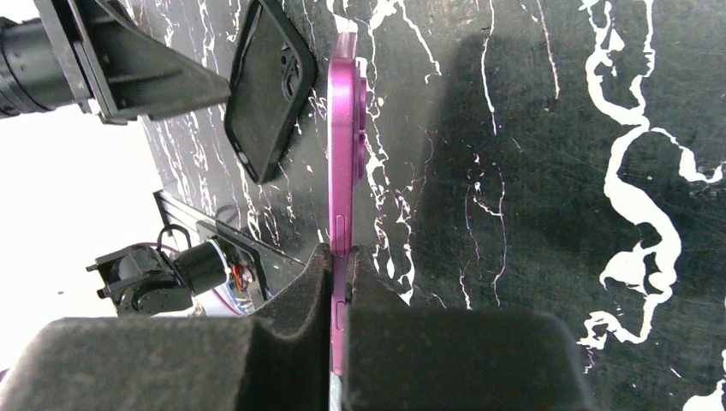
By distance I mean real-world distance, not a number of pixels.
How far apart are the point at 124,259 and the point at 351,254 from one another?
1.343ft

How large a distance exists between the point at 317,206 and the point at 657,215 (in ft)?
0.72

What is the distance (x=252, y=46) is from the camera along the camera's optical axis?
29.0 centimetres

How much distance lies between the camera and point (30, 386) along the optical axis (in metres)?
0.03

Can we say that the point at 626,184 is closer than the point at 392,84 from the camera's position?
Yes

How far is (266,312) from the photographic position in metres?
0.08

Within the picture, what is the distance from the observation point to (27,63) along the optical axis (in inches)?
9.73

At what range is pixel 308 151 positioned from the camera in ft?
0.92

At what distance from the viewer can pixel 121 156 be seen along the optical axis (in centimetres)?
66.3

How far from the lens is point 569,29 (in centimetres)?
13.0

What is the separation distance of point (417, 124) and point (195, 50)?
0.29m

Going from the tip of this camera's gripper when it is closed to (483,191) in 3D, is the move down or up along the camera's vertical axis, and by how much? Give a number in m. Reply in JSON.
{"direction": "up", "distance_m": 0.026}

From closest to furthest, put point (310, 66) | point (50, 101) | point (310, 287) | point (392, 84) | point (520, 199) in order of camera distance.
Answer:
point (310, 287)
point (520, 199)
point (392, 84)
point (310, 66)
point (50, 101)

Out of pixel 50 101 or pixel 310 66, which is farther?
pixel 50 101

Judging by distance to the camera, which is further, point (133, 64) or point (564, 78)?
point (133, 64)

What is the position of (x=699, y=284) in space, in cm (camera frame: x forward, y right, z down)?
(12.7, 11.6, 2.6)

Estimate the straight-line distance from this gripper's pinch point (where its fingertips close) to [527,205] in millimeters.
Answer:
84

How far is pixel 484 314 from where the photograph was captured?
0.113 feet

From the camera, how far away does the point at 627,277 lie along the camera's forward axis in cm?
14.3

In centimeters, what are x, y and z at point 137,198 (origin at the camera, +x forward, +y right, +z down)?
(69.5, -42.7, -2.1)

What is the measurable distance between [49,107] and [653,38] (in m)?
0.36

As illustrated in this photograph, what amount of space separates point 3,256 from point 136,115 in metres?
0.54

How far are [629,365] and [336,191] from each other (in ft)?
0.47

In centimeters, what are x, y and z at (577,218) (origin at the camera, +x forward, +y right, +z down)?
(15.0, 8.7, 0.4)

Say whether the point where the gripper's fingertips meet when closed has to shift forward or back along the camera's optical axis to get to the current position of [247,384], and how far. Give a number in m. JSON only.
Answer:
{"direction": "back", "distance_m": 0.115}

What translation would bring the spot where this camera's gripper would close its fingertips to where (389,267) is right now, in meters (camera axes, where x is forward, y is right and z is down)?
(0.104, 0.026, 0.022)

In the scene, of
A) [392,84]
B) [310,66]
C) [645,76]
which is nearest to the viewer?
[645,76]
